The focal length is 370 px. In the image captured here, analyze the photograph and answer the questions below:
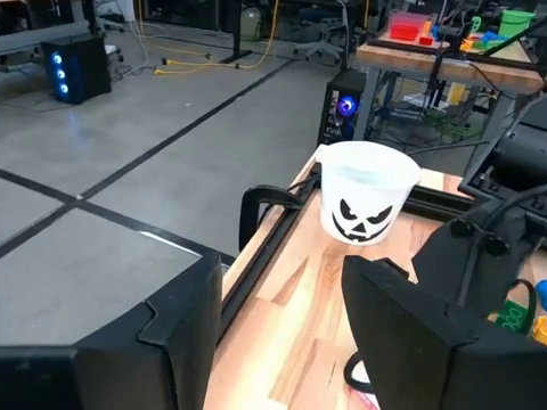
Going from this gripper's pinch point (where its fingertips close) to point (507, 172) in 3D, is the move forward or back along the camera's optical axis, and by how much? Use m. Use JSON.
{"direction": "forward", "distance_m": 0.188}

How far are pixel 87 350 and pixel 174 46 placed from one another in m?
5.491

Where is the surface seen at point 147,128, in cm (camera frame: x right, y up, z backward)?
(-98.2, 59.8, -282.4)

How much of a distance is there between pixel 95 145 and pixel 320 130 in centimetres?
160.5

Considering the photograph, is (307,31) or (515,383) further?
(307,31)

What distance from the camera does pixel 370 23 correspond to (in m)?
3.785

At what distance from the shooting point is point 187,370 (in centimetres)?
6.8

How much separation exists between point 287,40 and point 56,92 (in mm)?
2977

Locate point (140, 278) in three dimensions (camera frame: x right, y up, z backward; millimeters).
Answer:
(-586, -324, -1591)

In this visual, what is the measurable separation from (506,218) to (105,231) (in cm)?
185.6

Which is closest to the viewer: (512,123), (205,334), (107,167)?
(205,334)

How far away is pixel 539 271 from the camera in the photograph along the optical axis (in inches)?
22.32

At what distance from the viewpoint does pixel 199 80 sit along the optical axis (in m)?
3.855

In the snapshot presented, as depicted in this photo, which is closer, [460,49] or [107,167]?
[460,49]

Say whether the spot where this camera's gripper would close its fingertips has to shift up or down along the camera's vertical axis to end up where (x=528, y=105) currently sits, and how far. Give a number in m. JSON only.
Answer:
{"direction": "up", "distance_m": 0.101}

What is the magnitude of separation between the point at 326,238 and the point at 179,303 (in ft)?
1.729

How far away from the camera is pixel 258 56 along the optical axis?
481.1cm

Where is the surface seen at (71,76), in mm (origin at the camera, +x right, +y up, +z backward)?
(-1704, 1080, -3006)

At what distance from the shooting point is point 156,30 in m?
5.366

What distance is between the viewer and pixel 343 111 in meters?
2.462

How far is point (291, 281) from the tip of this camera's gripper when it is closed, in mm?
405

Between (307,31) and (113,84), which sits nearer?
(113,84)

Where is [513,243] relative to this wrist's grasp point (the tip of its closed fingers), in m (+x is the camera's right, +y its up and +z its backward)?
(0.162, -0.006, -0.153)

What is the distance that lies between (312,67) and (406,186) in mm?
4361

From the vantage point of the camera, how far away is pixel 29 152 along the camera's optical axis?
239.8cm

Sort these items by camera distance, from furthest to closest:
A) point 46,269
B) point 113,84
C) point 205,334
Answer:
point 113,84, point 46,269, point 205,334

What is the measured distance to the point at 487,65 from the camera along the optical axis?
5.445 ft
